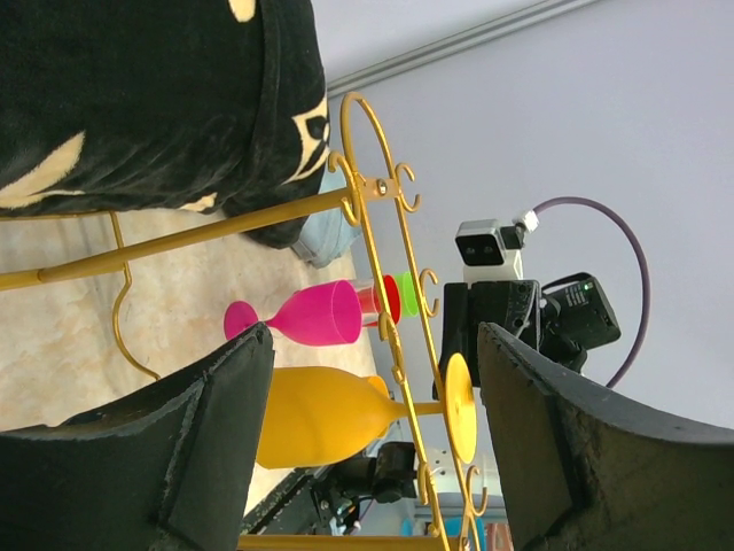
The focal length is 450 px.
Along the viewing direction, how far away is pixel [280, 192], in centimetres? Depth: 59.2 centimetres.
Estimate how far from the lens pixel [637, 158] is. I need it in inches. Approximately 33.8 inches.
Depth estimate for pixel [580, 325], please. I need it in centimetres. 44.5 centimetres.
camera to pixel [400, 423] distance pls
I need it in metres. It's 1.096 metres away.
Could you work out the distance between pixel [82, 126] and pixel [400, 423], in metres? I get 0.967 metres.
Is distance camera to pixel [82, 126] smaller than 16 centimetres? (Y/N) N
